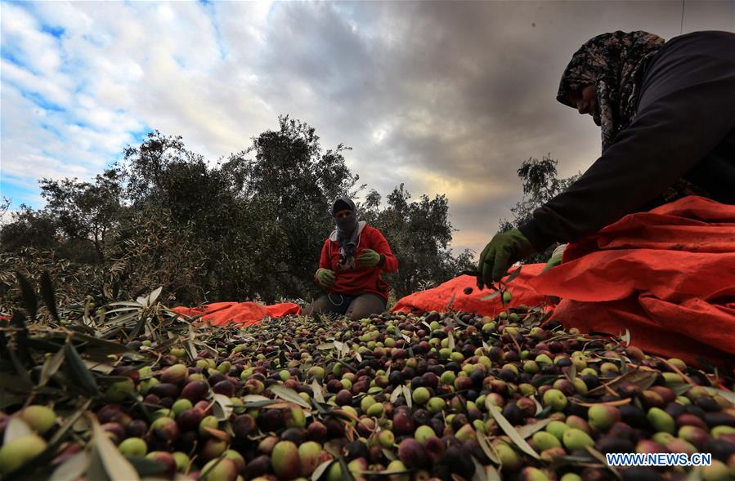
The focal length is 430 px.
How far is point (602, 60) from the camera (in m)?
1.484
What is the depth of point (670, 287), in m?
1.026
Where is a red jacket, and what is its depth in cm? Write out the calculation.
Pixel: (358, 272)
Endpoints: (320, 267), (397, 261)
Size in the image = √((397 − 320)² + (267 − 261)²) = 77 px
Actual size ≈ 52.7 cm
Distance = focal length × actual size / size in the image = 430 × 52.7 / 77 = 294.3 cm
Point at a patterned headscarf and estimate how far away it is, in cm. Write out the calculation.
Pixel: (610, 77)
Endpoints: (602, 150), (625, 33)
Size in the image = √((625 − 602)² + (150 − 33)²) = 119 px
Actual size ≈ 40.7 cm
Distance = focal length × actual size / size in the image = 430 × 40.7 / 119 = 147.1 cm
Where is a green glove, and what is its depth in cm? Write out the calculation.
Pixel: (502, 256)
Endpoints: (477, 287), (522, 233)
Size in the image = √((522 − 477)² + (287 − 233)²) = 70 px
Actual size ≈ 19.3 cm
Distance = focal length × actual size / size in the image = 430 × 19.3 / 70 = 118.6 cm
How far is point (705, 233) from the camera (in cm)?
106.7
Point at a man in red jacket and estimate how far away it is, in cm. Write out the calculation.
Pixel: (353, 267)
Endpoints: (350, 318), (353, 203)
Size in the image = √((353 − 350)² + (318 − 203)²) = 115 px
Actual size ≈ 76.8 cm
Distance = focal length × actual size / size in the image = 430 × 76.8 / 115 = 287.2 cm
